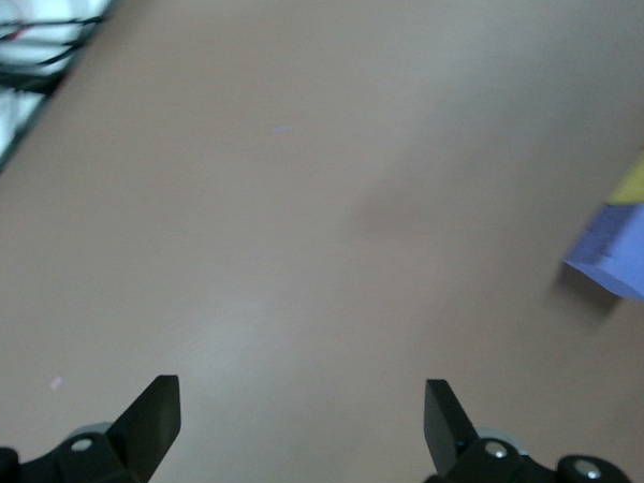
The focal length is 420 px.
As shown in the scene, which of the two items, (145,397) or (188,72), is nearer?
(145,397)

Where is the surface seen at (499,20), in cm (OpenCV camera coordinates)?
(16.6, -20.7, 38.5)

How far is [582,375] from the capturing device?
1.291 feet

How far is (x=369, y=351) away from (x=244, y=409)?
14.4cm

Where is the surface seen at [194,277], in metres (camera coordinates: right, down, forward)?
(-0.130, 0.037, 0.427)

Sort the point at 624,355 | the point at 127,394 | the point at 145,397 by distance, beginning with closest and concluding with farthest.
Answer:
the point at 145,397 → the point at 624,355 → the point at 127,394

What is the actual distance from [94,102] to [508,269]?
17.57 inches

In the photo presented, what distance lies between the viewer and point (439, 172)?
1.304 ft

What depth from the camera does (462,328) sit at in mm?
403

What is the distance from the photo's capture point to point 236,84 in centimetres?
41.2

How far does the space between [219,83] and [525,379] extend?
419 mm

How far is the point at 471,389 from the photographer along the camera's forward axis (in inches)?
15.94

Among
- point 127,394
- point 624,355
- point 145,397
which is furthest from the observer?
point 127,394

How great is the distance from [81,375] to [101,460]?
1.353ft

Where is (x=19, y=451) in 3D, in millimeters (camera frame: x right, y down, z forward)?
(-330, 230, 457)

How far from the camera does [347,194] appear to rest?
40.7 cm

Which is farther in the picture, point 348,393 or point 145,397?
point 348,393

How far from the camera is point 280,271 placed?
418mm

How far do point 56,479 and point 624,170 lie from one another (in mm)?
463

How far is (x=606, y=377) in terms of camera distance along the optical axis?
0.391 metres

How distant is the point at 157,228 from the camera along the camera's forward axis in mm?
428

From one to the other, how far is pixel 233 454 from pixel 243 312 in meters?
0.152

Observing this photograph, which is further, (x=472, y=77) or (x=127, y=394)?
(x=127, y=394)
